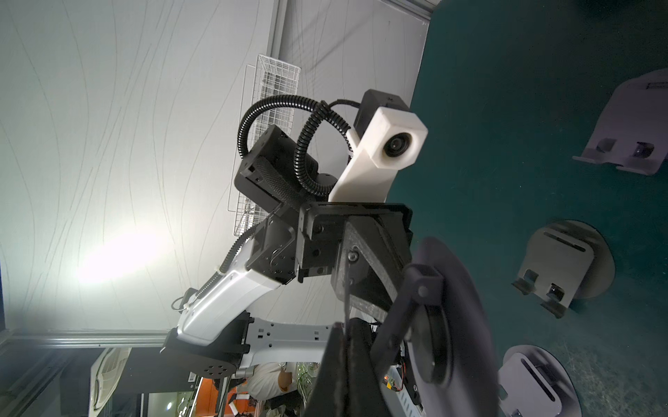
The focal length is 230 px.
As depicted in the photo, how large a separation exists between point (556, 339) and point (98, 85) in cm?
90.7

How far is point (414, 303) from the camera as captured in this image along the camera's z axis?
0.095 m

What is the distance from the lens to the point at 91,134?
53.1cm

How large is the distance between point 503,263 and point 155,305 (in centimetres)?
85.6

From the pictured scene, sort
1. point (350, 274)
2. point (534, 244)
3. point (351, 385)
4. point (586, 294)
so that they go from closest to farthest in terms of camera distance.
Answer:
point (351, 385) < point (350, 274) < point (586, 294) < point (534, 244)

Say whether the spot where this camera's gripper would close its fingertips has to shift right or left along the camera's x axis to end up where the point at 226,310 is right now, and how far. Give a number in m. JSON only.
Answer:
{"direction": "left", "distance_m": 0.164}

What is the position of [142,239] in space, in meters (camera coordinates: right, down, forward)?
(-0.526, 0.089, 0.616)

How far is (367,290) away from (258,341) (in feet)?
1.116

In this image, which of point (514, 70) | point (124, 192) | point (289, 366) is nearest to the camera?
point (514, 70)

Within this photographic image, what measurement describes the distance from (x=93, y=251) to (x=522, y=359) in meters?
0.913

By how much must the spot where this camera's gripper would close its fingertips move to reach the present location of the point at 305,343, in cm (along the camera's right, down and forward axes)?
(-6.8, 19.5, 34.5)

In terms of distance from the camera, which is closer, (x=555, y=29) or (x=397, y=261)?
(x=397, y=261)

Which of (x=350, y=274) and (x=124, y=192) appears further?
(x=124, y=192)

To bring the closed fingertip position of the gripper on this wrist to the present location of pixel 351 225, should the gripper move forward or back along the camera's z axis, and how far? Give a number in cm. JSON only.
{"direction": "forward", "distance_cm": 6.3}

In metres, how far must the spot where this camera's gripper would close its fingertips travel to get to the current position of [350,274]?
0.069

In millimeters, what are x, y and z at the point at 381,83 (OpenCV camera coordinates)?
(112, -318, 666)

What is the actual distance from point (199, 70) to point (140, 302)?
2.004 feet

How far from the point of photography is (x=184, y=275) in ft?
2.181

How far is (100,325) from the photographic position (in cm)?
64.7

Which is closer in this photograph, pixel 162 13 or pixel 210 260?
pixel 162 13

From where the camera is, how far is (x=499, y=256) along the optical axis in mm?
355

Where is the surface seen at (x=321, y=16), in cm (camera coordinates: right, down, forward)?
(-5.2, -44.0, 58.9)

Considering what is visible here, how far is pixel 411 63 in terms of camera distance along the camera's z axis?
2.205 feet

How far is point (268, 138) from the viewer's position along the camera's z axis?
0.206 meters

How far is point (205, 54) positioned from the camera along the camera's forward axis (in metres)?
0.544

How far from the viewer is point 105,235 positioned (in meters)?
0.594

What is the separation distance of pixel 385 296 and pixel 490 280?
11.51 inches
